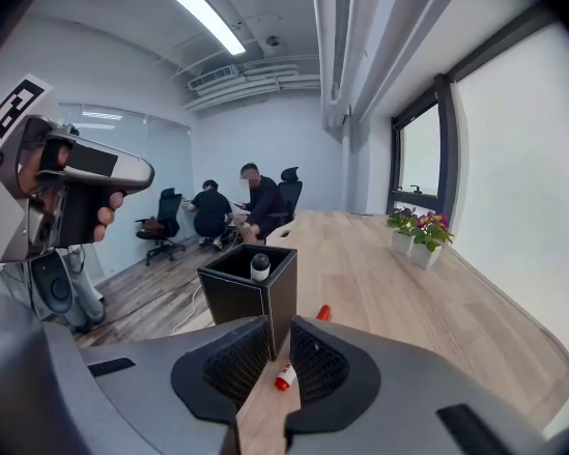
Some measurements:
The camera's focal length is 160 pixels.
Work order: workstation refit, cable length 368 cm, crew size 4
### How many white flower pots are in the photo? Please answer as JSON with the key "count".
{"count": 2}

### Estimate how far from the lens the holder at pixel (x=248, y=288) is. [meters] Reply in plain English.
0.13m from the camera.

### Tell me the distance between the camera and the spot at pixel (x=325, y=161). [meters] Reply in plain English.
About 2.58m.

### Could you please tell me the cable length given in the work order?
368 cm

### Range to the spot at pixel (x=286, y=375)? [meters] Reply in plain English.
About 0.12m.

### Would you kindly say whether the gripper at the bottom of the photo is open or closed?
Slightly open, with a narrow gap

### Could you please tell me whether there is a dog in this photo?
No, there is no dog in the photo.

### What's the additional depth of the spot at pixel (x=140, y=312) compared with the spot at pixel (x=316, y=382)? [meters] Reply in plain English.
Close to 0.90m.

